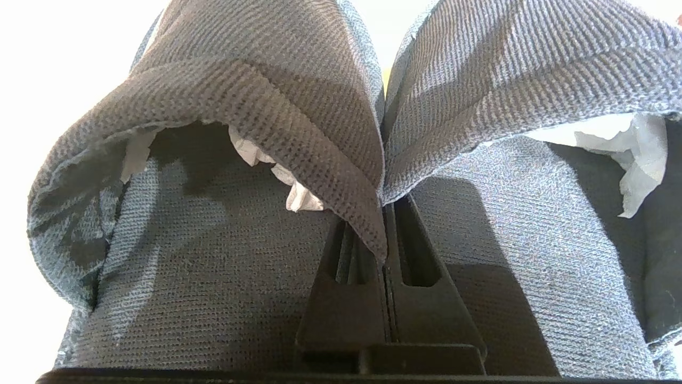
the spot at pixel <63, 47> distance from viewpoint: 399mm
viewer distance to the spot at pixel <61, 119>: 435mm
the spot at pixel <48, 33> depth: 392mm
